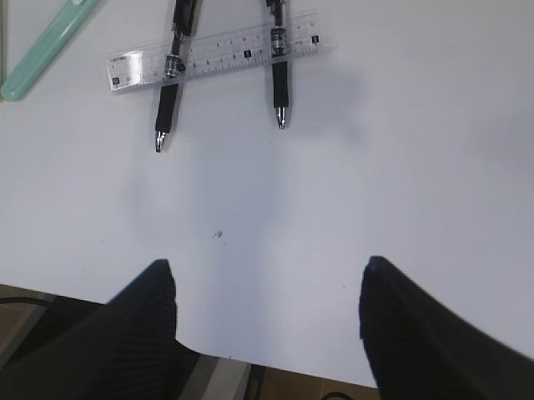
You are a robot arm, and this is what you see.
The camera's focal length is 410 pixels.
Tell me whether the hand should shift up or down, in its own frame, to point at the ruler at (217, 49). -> up
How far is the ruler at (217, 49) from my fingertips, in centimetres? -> 22.3
